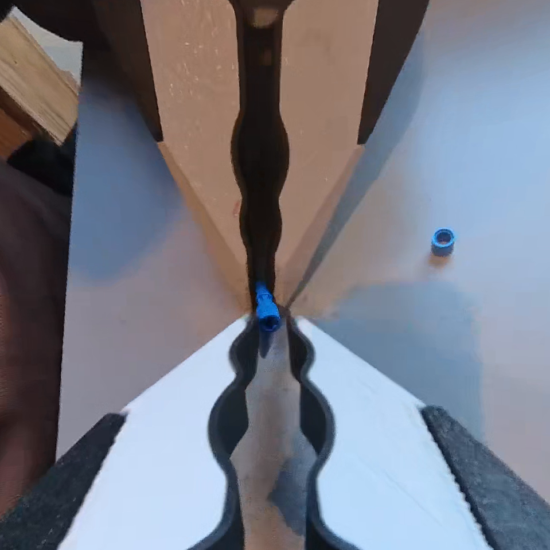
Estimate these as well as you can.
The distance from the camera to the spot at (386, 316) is 164 millimetres.
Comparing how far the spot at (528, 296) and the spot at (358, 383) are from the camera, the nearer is the spot at (358, 383).
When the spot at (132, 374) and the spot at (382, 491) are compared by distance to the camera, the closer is the spot at (382, 491).
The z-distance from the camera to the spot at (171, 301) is 193 millimetres.
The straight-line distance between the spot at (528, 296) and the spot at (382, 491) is 108 millimetres.
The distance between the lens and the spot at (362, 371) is 106 millimetres.
